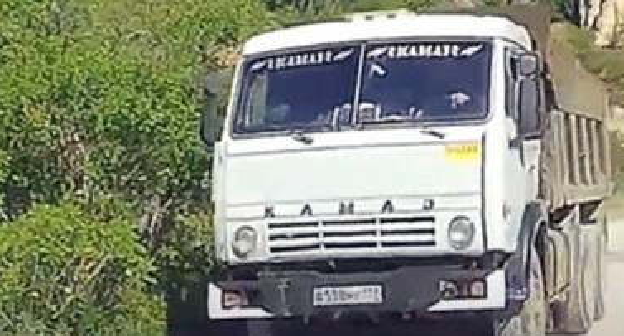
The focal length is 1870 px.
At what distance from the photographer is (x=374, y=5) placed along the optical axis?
2989 cm

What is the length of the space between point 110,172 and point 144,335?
1.39 m

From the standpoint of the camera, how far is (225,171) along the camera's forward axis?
1371 cm

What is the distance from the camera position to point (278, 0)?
29441mm

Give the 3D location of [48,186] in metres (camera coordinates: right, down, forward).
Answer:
(-2.21, 0.15, 15.67)

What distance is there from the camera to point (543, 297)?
14971mm

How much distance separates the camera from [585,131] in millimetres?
19426

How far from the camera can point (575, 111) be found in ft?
60.5

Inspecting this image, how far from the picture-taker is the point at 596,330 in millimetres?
18453

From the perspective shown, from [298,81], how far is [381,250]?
155cm

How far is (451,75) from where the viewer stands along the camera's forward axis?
13.9m

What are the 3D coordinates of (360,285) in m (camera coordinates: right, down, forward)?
(0.34, 0.84, 13.36)

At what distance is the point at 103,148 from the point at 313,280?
285cm

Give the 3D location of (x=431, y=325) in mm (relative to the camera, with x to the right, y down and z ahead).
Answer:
(974, 1285, 15254)

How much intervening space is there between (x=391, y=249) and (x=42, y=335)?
3.28 metres

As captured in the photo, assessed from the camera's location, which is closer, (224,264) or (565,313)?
(224,264)

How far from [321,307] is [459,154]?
148 centimetres

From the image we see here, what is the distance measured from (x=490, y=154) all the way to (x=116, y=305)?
3855 millimetres

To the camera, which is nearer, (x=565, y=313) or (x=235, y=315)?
(x=235, y=315)

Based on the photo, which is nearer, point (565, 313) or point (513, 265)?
point (513, 265)

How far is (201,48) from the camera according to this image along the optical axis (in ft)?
55.2
